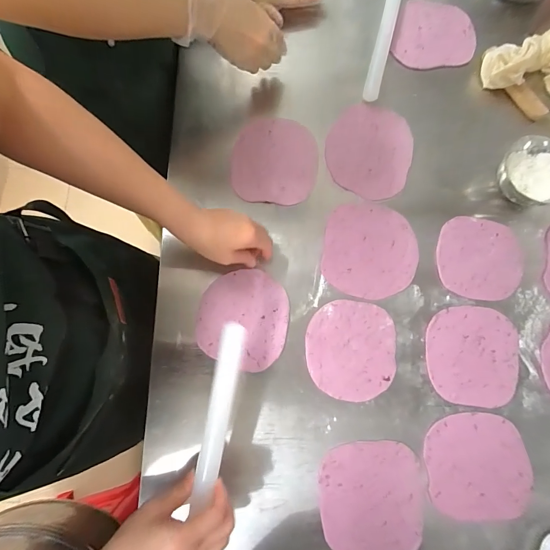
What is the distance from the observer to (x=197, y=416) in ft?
1.519

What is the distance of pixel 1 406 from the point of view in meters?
0.228

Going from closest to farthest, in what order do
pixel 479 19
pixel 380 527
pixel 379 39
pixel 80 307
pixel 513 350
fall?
pixel 80 307 → pixel 380 527 → pixel 513 350 → pixel 379 39 → pixel 479 19

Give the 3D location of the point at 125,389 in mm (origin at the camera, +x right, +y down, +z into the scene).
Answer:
(-220, 167, 495)

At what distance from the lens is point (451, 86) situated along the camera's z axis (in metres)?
0.586

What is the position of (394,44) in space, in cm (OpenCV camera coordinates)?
(20.5, -39.7, 58.1)

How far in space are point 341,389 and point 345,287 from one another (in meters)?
0.146

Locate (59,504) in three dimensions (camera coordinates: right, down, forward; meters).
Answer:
(-0.458, 0.489, 0.718)

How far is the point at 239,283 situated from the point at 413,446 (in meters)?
0.327

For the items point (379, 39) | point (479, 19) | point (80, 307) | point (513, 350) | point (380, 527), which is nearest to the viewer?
point (80, 307)

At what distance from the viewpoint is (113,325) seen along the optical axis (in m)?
0.418

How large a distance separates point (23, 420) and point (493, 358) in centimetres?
55.3

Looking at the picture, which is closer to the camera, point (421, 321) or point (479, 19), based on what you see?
point (421, 321)

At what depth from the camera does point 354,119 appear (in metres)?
0.561

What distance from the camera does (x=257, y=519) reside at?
614 mm

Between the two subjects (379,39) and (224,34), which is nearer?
(224,34)

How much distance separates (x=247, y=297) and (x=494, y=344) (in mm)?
363

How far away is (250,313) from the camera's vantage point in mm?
492

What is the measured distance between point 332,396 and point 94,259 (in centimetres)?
37.3

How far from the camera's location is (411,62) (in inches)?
23.24

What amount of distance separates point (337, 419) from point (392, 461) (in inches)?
3.47

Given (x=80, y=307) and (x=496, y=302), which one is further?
(x=496, y=302)

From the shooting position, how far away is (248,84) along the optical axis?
590mm
